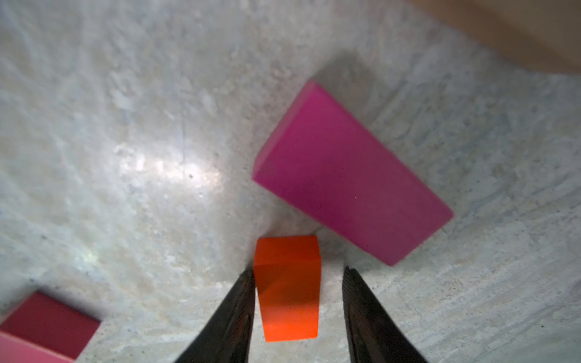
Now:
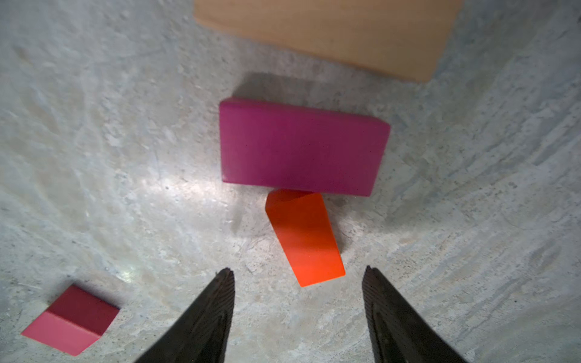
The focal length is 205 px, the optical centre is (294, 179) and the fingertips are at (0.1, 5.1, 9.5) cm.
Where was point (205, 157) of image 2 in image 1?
[252, 140]
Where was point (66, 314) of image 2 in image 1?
[29, 333]
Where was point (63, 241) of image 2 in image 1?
[28, 236]
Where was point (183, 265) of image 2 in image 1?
[195, 275]
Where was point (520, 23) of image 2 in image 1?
out of view
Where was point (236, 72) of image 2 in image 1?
[324, 22]
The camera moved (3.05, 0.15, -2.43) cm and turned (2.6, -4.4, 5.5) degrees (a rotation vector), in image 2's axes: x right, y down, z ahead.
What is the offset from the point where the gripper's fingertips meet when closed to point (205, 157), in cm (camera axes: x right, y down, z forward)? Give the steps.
Same point in image 1: (252, 140)
Lens distortion: small
With the camera's turn undone = (252, 140) rotated by (-2.6, 4.4, -5.5) degrees = (265, 153)
Parallax in x = 265 − 205 = 60 px
Pixels from centre = 265 − 294 = -29 px
Depth = (focal length × move right − pixels from centre × move ahead) ÷ parallax = (205 × 3.05 − (-29) × (-2.43)) ÷ 60 = (625.25 − 70.47) ÷ 60 = 554.78 ÷ 60 = 9.2 cm
Right of the camera = (x − centre x) × depth ÷ focal length = (205 − 294) × 9.2 ÷ 205 = -4.0 cm
Down from the camera = (y − centre y) × depth ÷ focal length = (157 − 179) × 9.2 ÷ 205 = -1.0 cm
From the fingertips = (right, down, depth) − fingertips = (-4.0, -1.0, 9.2) − (0.1, 5.1, 9.5) = (-4.1, -6.1, -0.3) cm
Would closing now pinch that exact spot? no
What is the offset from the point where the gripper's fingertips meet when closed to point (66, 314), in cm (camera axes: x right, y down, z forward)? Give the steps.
Same point in image 1: (29, 333)
Lens distortion: small
With the camera's turn undone = (29, 333) rotated by (-2.6, 4.4, -5.5) degrees = (74, 357)
Parallax in y = 357 − 314 = 43 px
Pixels from centre = 357 − 179 = 178 px
Depth = (focal length × move down − pixels from centre × move ahead) ÷ parallax = (205 × 0.15 − 178 × (-2.43)) ÷ 43 = (30.75 − (-432.54)) ÷ 43 = 463.29 ÷ 43 = 10.8 cm
Right of the camera ≈ -12.1 cm
Down from the camera ≈ 6.7 cm
From the fingertips = (right, down, depth) − fingertips = (-12.1, 6.7, 10.8) − (0.1, 5.1, 9.5) = (-12.2, 1.6, 1.3) cm
Would closing now pinch that exact spot? no
